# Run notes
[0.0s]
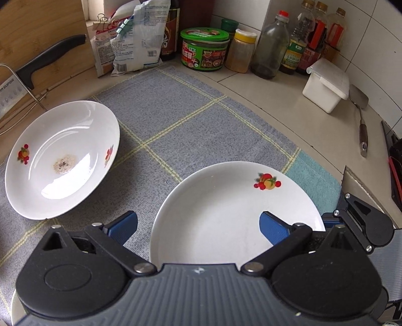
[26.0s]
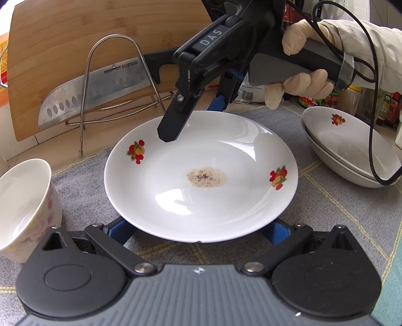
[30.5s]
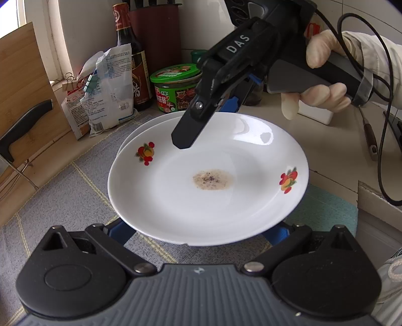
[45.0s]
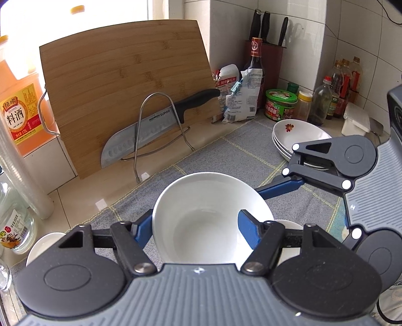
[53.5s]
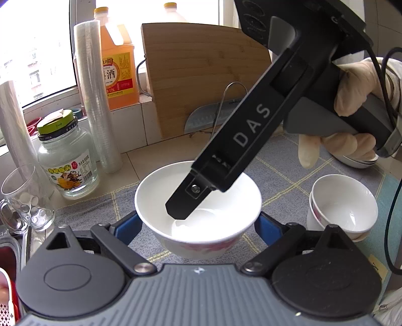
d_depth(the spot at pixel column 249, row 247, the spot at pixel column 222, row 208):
4.0 cm
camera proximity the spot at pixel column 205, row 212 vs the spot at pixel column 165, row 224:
The spot at pixel column 165, row 224
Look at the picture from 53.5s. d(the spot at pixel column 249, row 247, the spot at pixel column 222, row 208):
8.6 cm
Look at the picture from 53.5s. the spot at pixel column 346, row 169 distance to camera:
34.7 cm
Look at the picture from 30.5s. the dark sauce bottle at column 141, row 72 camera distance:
32.5 cm
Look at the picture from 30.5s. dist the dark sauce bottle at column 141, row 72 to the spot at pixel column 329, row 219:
40.0 cm
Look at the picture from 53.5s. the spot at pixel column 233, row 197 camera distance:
17.8 cm
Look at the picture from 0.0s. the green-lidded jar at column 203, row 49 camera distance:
30.9 cm
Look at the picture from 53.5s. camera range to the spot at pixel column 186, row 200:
11.1 cm
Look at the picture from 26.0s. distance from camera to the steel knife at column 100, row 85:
20.0 cm
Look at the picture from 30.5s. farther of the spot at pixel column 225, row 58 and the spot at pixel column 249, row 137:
The spot at pixel column 249, row 137
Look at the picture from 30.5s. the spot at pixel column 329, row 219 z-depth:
17.9 cm
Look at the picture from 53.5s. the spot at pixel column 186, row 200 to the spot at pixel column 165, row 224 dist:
6.1 cm
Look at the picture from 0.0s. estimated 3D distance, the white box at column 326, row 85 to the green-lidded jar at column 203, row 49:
26.8 cm
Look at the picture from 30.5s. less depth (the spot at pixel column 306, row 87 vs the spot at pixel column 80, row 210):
The spot at pixel column 306, row 87
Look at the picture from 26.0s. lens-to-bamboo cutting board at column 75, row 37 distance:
16.7 cm
